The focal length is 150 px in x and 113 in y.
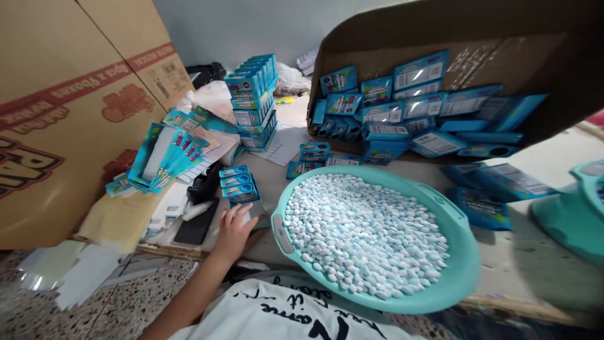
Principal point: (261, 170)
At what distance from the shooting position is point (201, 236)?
1.295ft

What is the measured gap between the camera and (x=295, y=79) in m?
0.727

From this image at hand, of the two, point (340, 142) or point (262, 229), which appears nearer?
point (262, 229)

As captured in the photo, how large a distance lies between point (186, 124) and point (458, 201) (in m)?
0.845

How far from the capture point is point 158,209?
1.315 feet

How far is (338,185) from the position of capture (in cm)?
35.5

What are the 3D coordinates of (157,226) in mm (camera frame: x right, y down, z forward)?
(-271, 194, 392)

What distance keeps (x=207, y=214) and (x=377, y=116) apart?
622mm

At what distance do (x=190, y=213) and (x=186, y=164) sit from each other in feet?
0.619

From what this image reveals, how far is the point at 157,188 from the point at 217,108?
1.442 feet

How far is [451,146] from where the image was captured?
380 millimetres

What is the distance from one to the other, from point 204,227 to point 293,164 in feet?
1.143

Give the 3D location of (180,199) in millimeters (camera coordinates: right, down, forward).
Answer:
(-220, 106, 411)

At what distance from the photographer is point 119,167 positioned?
0.509 metres

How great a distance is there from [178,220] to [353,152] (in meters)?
0.589

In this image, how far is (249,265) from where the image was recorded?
331 mm

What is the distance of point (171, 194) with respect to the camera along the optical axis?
421 mm

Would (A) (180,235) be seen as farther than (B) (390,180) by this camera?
Yes

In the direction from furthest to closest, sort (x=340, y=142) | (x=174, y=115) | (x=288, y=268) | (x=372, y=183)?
(x=174, y=115)
(x=340, y=142)
(x=372, y=183)
(x=288, y=268)

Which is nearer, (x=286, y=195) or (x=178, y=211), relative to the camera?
(x=286, y=195)

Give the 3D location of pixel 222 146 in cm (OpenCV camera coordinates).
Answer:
(-13.0, -10.9, 51.2)

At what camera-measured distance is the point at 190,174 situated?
453 millimetres

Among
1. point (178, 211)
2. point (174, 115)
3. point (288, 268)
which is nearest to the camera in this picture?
point (288, 268)
